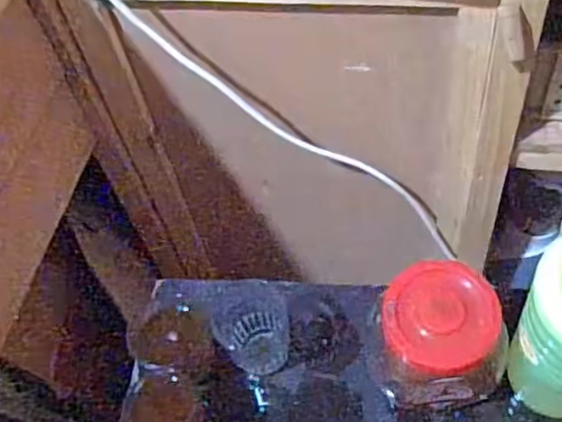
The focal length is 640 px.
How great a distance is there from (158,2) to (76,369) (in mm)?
512

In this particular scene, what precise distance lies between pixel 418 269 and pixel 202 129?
0.54 metres

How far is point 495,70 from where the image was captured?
30.19 inches

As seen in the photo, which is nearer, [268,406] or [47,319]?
[268,406]

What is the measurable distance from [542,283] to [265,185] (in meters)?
0.64

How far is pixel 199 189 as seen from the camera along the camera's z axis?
1.10 meters

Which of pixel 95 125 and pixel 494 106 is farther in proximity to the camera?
pixel 95 125

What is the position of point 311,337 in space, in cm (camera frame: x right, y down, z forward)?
(3.6, 13.6, 70.8)

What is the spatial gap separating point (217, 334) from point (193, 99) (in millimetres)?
413

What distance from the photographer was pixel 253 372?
69.4cm

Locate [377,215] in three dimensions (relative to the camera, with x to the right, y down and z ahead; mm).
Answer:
(166, 7, 1086)

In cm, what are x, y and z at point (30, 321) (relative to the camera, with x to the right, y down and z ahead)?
(-31.0, 13.9, 90.1)

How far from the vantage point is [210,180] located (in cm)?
109.1

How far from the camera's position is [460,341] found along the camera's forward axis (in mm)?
555

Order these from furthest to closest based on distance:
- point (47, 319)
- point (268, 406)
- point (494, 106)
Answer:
point (47, 319) → point (494, 106) → point (268, 406)

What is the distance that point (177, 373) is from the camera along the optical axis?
0.68m

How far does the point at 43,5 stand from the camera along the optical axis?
81.7 cm

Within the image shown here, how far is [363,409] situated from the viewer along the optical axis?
25.98 inches

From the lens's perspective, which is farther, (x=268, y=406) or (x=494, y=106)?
(x=494, y=106)

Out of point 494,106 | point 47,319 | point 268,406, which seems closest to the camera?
point 268,406

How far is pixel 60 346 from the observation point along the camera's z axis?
3.098 feet

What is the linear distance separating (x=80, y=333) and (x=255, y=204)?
327mm

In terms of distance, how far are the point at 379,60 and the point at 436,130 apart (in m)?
0.15
